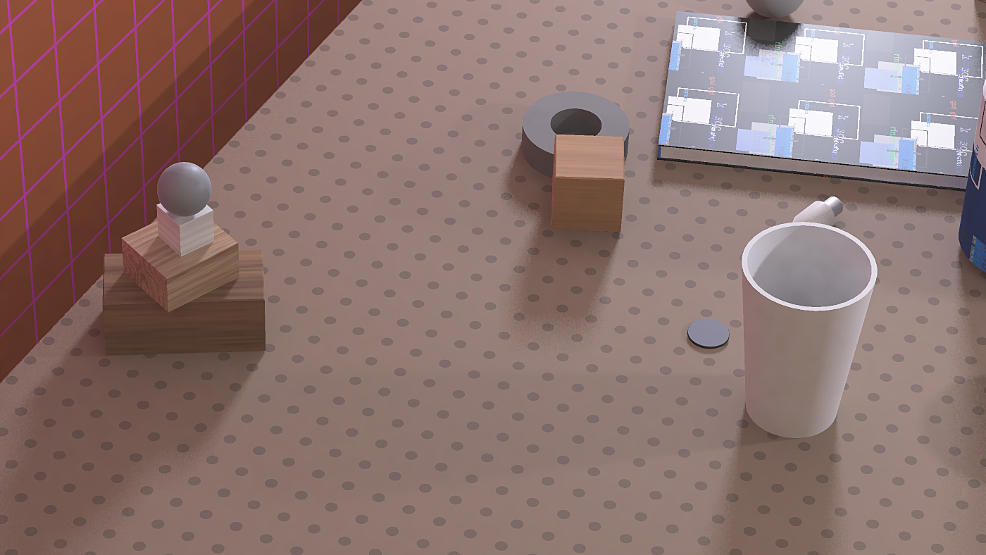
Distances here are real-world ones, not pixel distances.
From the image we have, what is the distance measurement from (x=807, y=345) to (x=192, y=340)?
1.162ft

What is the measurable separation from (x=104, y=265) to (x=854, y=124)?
48.7 centimetres

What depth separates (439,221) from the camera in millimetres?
1910

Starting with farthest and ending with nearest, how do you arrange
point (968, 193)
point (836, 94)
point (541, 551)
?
point (836, 94)
point (968, 193)
point (541, 551)

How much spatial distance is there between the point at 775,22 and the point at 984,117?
0.26 metres

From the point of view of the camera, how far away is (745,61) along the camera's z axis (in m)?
2.02

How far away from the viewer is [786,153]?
6.401ft

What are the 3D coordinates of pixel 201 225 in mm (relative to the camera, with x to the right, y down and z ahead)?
(-164, -29, 1775)

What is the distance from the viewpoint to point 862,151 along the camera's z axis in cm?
195.5

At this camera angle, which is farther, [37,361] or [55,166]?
[55,166]

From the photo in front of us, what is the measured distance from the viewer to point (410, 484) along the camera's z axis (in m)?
1.74

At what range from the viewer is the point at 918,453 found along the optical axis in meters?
1.77

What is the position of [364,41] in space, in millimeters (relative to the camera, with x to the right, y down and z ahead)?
(-83, -152, 2044)

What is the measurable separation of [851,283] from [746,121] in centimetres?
24.3

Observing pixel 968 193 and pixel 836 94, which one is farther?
pixel 836 94

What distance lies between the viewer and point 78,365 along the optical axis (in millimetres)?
1804

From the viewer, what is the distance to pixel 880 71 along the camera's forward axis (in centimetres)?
201.7
